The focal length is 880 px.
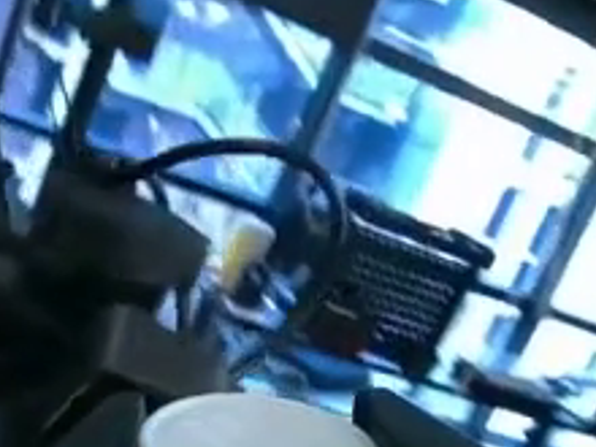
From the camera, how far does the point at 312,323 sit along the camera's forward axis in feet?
7.745

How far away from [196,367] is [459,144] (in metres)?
3.969

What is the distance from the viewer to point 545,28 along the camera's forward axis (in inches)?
163.87

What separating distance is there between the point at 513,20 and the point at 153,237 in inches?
157.37

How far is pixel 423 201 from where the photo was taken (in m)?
4.195

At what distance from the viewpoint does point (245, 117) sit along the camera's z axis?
380.9 centimetres

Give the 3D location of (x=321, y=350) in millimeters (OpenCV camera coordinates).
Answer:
(56, 346, 2398)

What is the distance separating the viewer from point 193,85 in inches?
145.45

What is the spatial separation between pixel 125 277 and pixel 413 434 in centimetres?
24.7

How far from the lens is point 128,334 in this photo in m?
0.315

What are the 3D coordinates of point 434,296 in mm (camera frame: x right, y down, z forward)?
(366, 204, 2485)

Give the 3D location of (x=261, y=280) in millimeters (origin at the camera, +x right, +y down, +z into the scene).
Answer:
(-112, 166, 2549)

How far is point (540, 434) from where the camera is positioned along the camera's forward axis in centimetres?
319.4

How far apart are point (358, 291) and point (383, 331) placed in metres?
0.157

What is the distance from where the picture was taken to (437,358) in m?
2.586

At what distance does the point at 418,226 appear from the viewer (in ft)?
7.951
